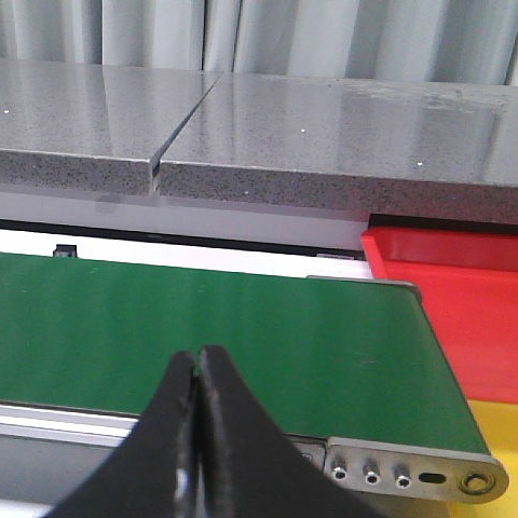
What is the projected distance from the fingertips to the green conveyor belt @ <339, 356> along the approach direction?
161 mm
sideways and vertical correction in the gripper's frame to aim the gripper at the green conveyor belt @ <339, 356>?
81 mm to the right and 94 mm down
